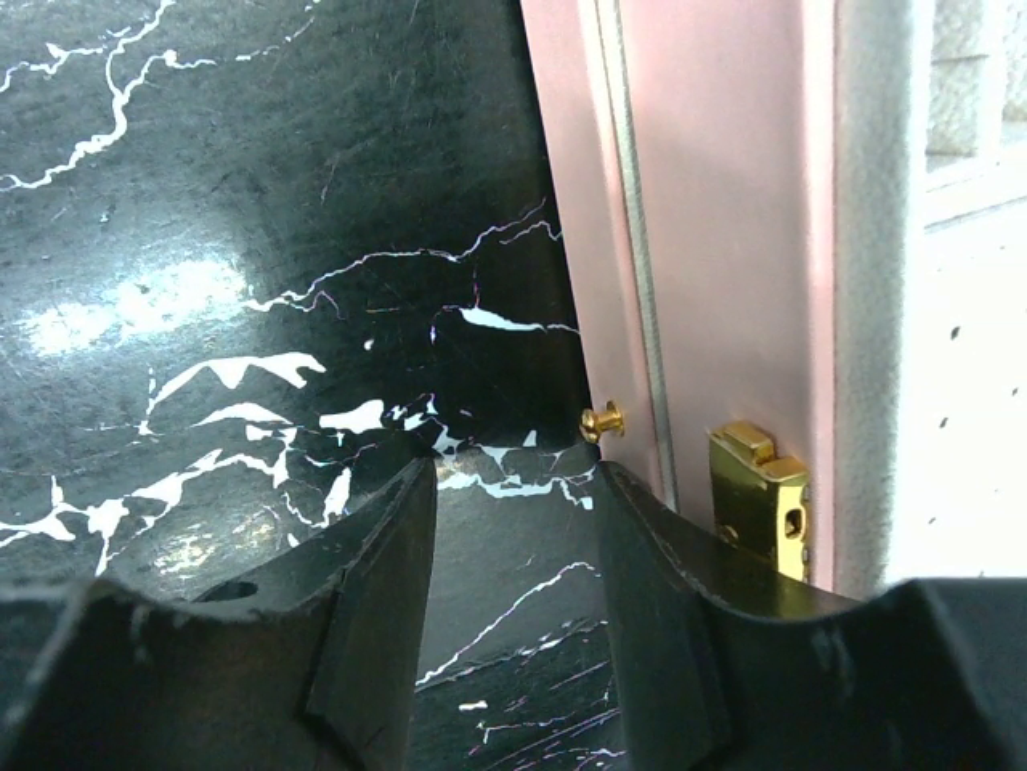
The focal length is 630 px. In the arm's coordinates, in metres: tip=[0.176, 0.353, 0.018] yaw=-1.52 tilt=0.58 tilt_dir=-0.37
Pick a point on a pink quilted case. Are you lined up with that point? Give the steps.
Pink quilted case: pixel (722, 193)
Going straight down, the gripper lands at: (503, 459)
Error right in the image ≈ 0.014 m
Error up in the image ≈ 0.065 m
Image right, in the arm's axes = (cos(yaw), sin(yaw)) = (cos(-1.52), sin(-1.52)) = (0.051, -0.999)
Image up, in the arm's axes = (-sin(yaw), cos(yaw)) = (0.999, 0.051)
Move = error right * image right + error up * image up = 0.014 * (0.051, -0.999) + 0.065 * (0.999, 0.051) = (0.066, -0.011) m
New position = tip + move = (0.176, 0.353) + (0.066, -0.011) = (0.242, 0.342) m
Length of the move = sqrt(0.066^2 + (-0.011)^2) = 0.067 m
Lined up (within 0.02 m)? 0.067 >= 0.02, so no
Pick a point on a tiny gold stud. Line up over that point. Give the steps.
Tiny gold stud: pixel (605, 421)
Going straight down, the gripper lands at: (503, 459)
Error right in the image ≈ 0.017 m
Error up in the image ≈ 0.017 m
Image right, in the arm's axes = (cos(yaw), sin(yaw)) = (cos(-1.52), sin(-1.52)) = (0.051, -0.999)
Image up, in the arm's axes = (-sin(yaw), cos(yaw)) = (0.999, 0.051)
Move = error right * image right + error up * image up = 0.017 * (0.051, -0.999) + 0.017 * (0.999, 0.051) = (0.018, -0.016) m
New position = tip + move = (0.176, 0.353) + (0.018, -0.016) = (0.194, 0.337) m
Length of the move = sqrt(0.018^2 + (-0.016)^2) = 0.024 m
Lined up already (within 0.02 m)? 0.024 >= 0.02, so no
